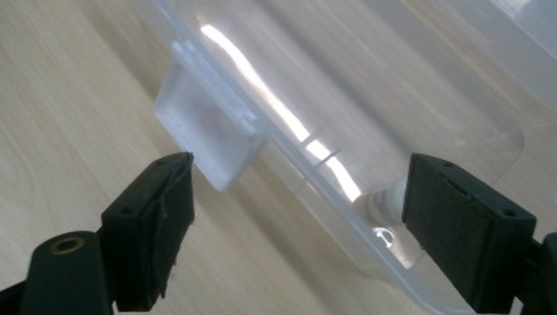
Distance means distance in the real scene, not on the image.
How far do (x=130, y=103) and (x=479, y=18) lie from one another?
302 millimetres

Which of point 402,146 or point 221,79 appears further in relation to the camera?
point 402,146

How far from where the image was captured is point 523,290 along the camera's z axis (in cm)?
7.1

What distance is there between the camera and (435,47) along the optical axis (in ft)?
0.91

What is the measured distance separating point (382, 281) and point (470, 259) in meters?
0.17

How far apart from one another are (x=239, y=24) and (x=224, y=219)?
160 mm

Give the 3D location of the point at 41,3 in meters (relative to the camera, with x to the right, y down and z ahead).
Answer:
(-0.200, -0.130, 0.266)

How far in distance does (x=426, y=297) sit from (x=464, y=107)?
0.15m

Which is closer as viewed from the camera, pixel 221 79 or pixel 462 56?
pixel 221 79

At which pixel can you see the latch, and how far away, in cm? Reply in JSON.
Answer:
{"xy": [207, 130], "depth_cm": 18.5}

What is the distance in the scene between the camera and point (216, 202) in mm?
237

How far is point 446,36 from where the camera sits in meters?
0.28

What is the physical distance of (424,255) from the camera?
237mm

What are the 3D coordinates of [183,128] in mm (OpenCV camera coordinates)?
(-56, -17, 192)

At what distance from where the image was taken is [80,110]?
0.25 metres

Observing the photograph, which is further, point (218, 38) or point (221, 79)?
point (218, 38)

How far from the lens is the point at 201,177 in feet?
0.79

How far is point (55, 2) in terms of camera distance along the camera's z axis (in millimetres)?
267
